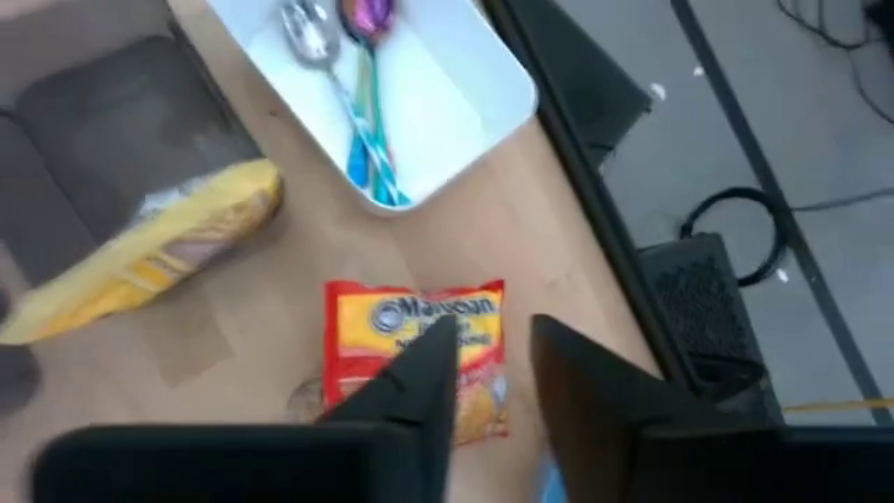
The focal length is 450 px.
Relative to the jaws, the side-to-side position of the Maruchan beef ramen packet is 6 cm to the left.
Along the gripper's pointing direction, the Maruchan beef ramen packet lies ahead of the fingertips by 16 cm.
